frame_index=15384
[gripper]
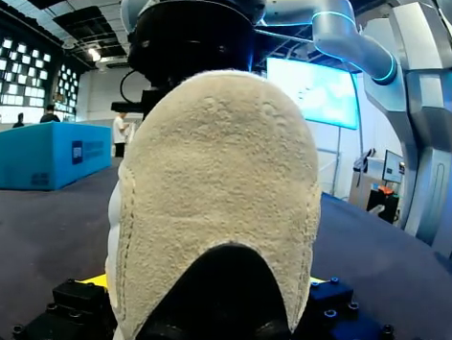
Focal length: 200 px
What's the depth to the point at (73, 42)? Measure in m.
The camera is 3.706 metres from the point at (73, 42).

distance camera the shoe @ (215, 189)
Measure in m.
Approximately 0.053 metres.

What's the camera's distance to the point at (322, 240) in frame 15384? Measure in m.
Maybe 0.220 metres.

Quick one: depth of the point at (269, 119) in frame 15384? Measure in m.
The depth is 0.057 metres.

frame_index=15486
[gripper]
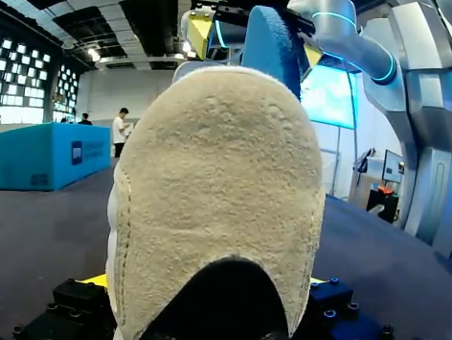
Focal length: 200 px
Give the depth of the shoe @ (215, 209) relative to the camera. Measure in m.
0.051 metres or so.

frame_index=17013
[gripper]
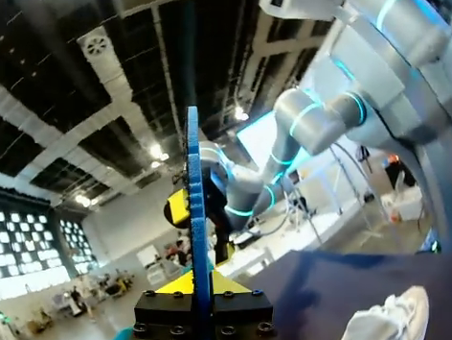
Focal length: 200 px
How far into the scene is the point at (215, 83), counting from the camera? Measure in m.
The depth is 6.431 metres.

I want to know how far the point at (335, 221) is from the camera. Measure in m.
I'd estimate 2.658 metres.

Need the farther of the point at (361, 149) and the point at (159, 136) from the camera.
I think the point at (159, 136).

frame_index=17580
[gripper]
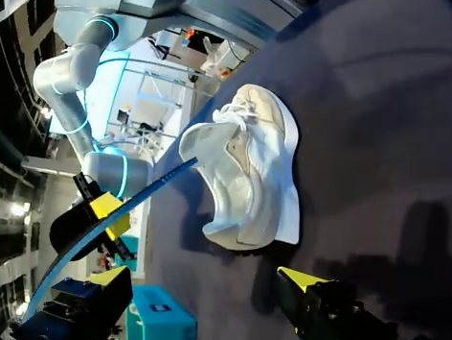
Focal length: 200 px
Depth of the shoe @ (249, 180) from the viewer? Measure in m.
Roughly 0.233 metres from the viewpoint.

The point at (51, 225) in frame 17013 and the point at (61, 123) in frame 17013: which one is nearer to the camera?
The closer one is the point at (61, 123) in frame 17013.

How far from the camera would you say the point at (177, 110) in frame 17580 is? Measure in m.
Somewhere near 3.265 metres.

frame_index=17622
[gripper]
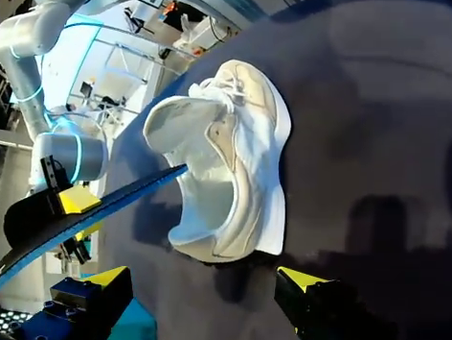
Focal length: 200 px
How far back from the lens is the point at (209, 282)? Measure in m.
The depth is 0.280 metres.

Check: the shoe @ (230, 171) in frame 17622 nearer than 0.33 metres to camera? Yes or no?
yes

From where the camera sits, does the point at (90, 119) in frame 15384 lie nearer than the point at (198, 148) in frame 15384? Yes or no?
no

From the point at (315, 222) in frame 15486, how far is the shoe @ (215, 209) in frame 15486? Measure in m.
Looks like 0.031 metres.

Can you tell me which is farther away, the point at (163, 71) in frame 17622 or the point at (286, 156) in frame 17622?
The point at (163, 71) in frame 17622, I'd say.

